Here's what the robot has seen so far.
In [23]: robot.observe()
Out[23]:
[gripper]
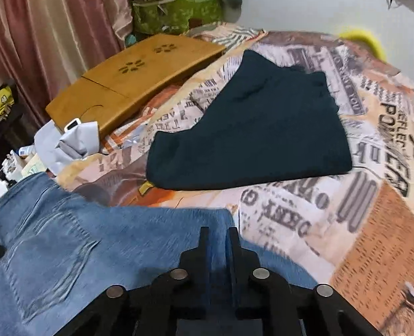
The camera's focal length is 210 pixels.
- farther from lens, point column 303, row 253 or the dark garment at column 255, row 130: The dark garment at column 255, row 130.
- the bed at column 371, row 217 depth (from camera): 137 mm.
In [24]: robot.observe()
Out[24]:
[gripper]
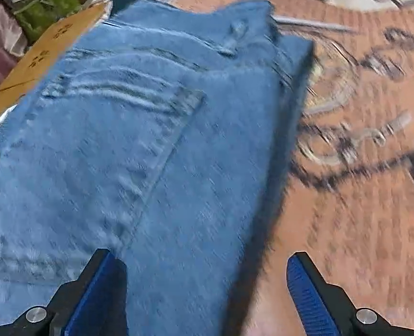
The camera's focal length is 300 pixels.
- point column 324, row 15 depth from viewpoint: 294 mm.
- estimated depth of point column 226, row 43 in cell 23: 628 mm.
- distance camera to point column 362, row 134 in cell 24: 184 mm.
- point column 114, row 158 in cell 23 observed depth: 291 mm.
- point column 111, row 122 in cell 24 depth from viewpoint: 155 mm.
